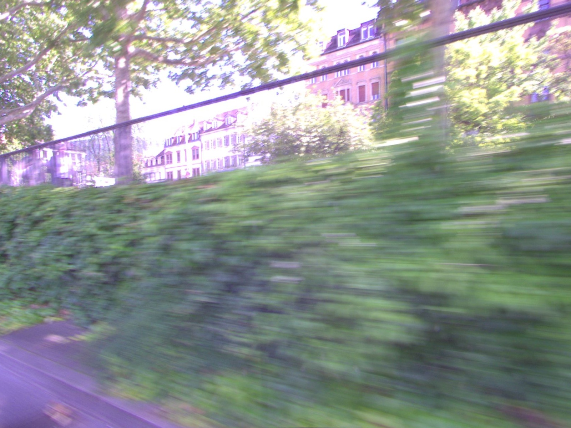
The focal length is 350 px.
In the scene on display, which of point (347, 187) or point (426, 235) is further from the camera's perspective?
point (347, 187)

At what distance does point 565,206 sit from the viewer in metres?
1.86

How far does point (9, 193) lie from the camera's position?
652 centimetres

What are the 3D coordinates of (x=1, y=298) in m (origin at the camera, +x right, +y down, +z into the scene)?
(-4.47, 1.29, 5.78)

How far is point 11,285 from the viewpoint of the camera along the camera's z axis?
225 inches

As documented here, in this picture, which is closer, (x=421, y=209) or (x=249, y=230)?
(x=421, y=209)

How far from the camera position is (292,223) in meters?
2.47

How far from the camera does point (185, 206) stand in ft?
11.4

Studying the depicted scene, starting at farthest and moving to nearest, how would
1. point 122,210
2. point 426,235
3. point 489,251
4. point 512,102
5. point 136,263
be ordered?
point 122,210
point 136,263
point 512,102
point 426,235
point 489,251

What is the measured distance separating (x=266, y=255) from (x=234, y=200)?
63cm

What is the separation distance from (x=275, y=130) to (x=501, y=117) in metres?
2.01

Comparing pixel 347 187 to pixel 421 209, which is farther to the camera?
pixel 347 187

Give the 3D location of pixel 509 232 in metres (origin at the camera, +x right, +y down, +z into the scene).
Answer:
(1.24, 0.10, 1.87)

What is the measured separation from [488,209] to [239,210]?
1.79 metres

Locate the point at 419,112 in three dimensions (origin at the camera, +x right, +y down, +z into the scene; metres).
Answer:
(1.02, -0.74, 2.61)

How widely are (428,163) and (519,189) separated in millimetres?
547

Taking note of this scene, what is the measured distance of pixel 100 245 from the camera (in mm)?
4157

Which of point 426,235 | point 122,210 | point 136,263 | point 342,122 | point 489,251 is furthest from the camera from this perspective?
point 122,210

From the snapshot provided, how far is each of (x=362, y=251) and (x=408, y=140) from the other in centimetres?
108

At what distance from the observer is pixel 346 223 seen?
7.24 feet

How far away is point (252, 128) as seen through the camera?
3701mm

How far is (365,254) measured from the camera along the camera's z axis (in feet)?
6.78

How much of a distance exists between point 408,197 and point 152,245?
262 cm
